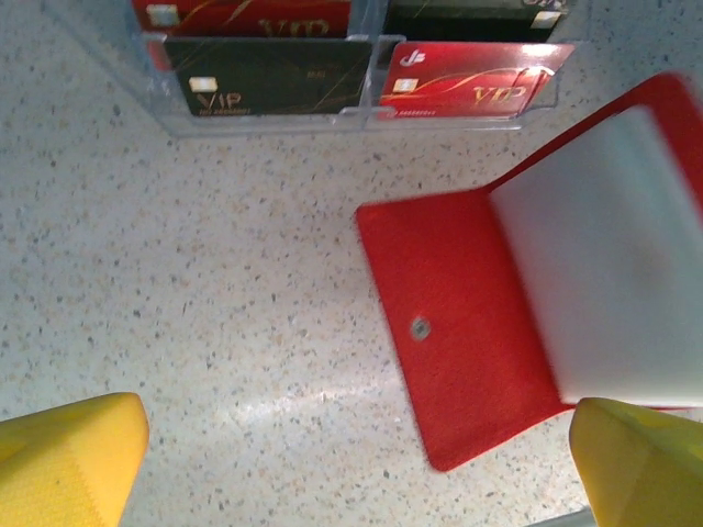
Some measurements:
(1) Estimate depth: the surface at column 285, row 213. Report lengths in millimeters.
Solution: Approx. 234 millimeters.
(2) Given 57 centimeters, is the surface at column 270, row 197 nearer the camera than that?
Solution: Yes.
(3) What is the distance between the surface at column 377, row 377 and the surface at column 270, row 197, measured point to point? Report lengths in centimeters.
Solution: Approx. 12.2 centimeters.
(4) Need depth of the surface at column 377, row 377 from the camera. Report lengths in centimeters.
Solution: Approx. 25.5 centimeters.
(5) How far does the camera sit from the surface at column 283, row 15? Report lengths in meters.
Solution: Approx. 0.175 meters.
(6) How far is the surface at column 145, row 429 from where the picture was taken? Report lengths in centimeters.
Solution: Approx. 9.5 centimeters.
